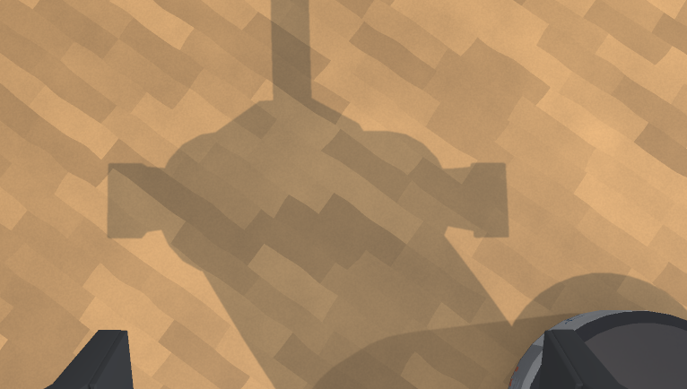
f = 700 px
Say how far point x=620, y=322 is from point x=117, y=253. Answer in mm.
188 mm.
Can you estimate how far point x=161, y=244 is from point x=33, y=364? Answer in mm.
66 mm.
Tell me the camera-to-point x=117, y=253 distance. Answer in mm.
273 mm.
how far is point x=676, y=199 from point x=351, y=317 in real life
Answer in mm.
139 mm.
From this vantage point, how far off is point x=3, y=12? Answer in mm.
288 mm.
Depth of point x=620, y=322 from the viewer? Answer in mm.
238 mm.
